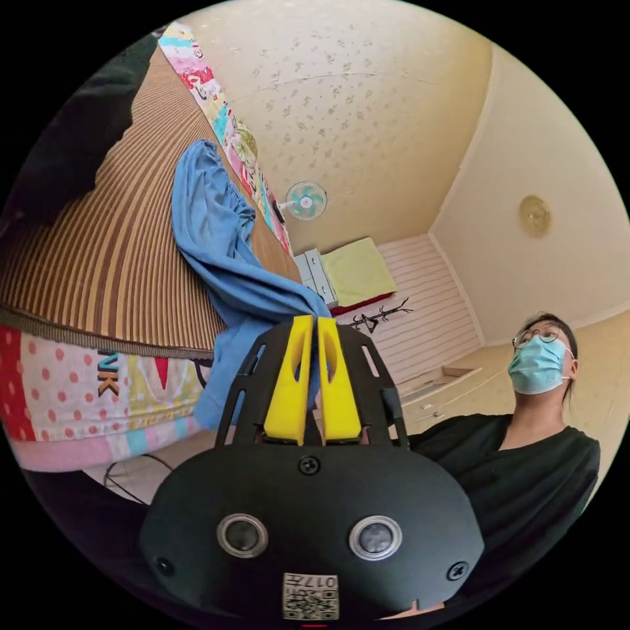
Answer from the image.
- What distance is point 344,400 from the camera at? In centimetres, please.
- About 7.3 cm.
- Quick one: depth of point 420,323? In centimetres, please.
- About 279.2 cm.
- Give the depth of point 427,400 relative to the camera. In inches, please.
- About 65.6 in.
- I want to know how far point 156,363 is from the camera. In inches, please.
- About 6.8 in.
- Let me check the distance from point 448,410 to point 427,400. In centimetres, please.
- About 44.4 cm.
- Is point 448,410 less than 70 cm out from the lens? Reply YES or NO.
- NO.
